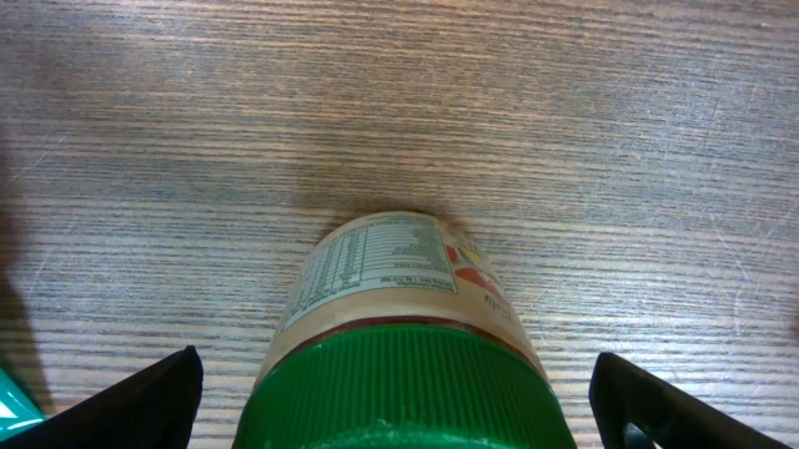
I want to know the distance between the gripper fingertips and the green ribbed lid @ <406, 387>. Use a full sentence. Right now, the green ribbed lid @ <406, 387> is 0.038 m from the gripper tips.
